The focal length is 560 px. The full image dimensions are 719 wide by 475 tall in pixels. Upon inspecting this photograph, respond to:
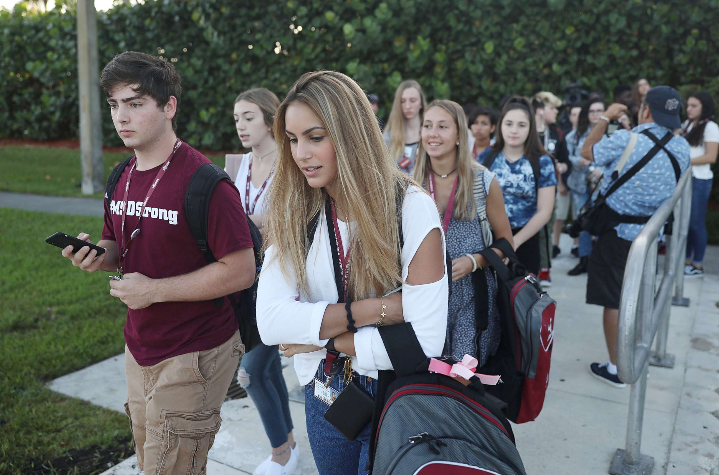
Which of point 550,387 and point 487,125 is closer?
point 550,387

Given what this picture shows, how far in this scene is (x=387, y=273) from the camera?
68.3 inches

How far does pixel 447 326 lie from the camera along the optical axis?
9.22ft

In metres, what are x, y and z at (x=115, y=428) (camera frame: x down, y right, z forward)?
(1.17, -1.50, 3.42)

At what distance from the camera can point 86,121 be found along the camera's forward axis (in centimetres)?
1009

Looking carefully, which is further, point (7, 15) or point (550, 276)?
point (7, 15)

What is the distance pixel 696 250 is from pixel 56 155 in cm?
1393

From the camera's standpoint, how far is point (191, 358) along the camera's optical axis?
7.02 feet

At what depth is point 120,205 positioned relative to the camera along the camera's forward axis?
2205 mm

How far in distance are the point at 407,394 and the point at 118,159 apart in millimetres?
13756

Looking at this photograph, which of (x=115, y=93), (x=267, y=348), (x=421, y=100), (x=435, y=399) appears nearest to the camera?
(x=435, y=399)

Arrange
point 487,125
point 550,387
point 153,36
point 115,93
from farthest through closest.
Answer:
point 153,36 → point 487,125 → point 550,387 → point 115,93

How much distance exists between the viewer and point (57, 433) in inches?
132

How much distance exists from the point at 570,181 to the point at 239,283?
6092 mm

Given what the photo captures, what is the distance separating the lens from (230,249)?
211cm

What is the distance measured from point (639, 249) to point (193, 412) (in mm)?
2078

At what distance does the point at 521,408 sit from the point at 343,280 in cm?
137

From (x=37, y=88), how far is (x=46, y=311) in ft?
41.6

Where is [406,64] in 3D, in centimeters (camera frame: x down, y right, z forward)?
(-333, 90, 1078)

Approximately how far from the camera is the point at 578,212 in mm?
6816

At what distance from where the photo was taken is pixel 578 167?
279 inches

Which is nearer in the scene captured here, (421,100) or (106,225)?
(106,225)

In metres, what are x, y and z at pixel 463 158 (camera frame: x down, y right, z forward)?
(-0.45, 0.58, 3.14)
